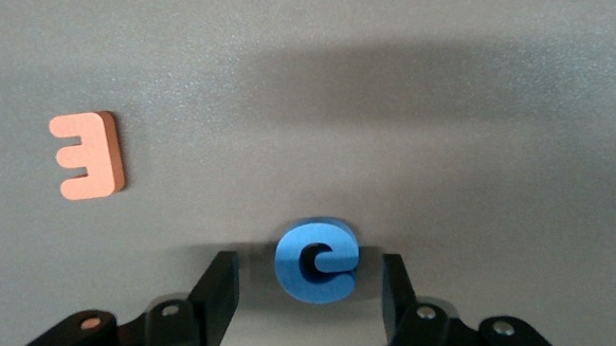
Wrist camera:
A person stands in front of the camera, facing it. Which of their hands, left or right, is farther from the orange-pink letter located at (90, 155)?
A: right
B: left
B
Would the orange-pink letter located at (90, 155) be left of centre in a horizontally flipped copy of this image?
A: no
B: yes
A
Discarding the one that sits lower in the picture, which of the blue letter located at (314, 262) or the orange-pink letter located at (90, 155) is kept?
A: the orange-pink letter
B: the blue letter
A
